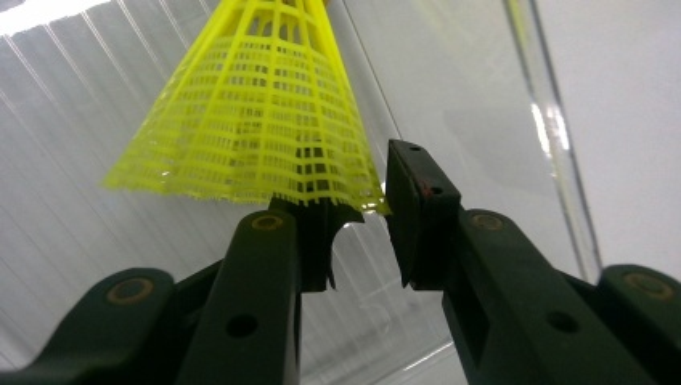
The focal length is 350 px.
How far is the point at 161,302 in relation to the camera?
57 millimetres

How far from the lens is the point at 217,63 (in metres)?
0.079

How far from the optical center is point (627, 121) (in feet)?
0.484

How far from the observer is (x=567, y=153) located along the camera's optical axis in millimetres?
145

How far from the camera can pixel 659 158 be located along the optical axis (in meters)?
0.156

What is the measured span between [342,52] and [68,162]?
0.094 meters

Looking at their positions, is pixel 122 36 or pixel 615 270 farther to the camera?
pixel 122 36

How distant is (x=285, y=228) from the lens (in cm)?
7.7

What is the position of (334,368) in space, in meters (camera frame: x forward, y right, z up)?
(0.147, -0.003, -0.074)

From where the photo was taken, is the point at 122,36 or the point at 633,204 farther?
the point at 633,204

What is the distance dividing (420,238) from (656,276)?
4.5 cm

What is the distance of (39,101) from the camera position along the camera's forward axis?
102mm

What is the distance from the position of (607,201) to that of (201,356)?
178mm

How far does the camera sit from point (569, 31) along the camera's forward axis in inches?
5.18

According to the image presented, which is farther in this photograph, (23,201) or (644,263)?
(644,263)

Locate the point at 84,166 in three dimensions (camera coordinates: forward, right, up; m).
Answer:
(0.109, -0.081, 0.008)

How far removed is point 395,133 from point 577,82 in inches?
3.07

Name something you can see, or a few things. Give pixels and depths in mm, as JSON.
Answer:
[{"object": "yellow shuttlecock", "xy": [248, 121], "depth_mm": 75}]
